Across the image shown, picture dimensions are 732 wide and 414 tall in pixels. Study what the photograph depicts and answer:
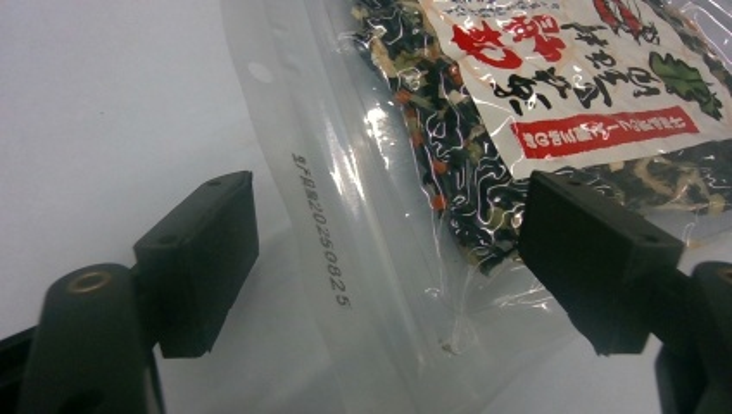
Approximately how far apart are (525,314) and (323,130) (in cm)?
8.9

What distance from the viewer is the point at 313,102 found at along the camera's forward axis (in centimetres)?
13.6

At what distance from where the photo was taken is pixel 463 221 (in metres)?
0.110

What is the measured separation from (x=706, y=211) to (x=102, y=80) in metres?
0.207

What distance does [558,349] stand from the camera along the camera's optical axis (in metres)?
0.109

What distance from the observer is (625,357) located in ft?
0.353

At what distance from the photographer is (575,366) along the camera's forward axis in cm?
10.8

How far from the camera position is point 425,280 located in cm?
11.2

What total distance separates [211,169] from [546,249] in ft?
0.321

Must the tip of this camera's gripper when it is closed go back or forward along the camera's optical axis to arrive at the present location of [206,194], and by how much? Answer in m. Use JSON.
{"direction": "back", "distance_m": 0.027}

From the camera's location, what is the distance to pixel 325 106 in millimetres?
136

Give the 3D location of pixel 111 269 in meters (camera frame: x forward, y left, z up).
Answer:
(0.066, 0.045, -0.011)

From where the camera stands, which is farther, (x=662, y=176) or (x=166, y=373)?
(x=662, y=176)

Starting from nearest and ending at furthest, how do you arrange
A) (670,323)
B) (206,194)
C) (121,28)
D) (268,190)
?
(670,323)
(206,194)
(268,190)
(121,28)

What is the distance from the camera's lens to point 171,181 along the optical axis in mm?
112

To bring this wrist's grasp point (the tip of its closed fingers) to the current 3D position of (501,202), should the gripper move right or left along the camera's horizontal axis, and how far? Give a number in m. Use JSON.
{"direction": "right", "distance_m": 0.030}

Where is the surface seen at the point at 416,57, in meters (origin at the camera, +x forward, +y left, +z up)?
(0.134, -0.019, 0.053)

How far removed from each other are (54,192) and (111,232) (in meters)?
0.021

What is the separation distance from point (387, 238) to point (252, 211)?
4.2cm

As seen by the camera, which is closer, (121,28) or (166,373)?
(166,373)

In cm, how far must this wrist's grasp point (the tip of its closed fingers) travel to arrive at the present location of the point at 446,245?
1.7

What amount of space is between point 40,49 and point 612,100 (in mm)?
201

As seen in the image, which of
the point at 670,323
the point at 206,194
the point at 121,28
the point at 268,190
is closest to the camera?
the point at 670,323

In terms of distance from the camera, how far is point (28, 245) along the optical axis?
9.7 cm

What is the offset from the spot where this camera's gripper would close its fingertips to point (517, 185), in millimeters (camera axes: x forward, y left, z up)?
(0, -35, 13)

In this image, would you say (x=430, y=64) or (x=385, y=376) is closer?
(x=385, y=376)

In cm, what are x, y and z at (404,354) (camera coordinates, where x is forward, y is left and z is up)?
(10.1, -1.1, -4.0)
